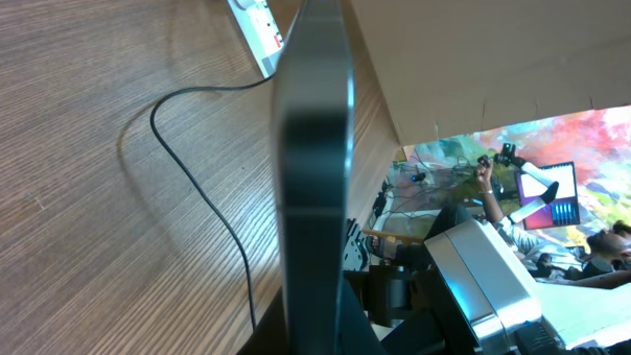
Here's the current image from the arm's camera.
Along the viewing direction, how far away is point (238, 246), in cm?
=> 44.6 cm
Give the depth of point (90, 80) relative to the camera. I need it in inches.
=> 12.6 in
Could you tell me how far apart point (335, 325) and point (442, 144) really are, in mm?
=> 2555 mm
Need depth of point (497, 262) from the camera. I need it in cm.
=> 12.1 cm
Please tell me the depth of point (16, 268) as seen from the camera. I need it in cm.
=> 26.2 cm
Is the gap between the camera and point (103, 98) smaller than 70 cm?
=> yes
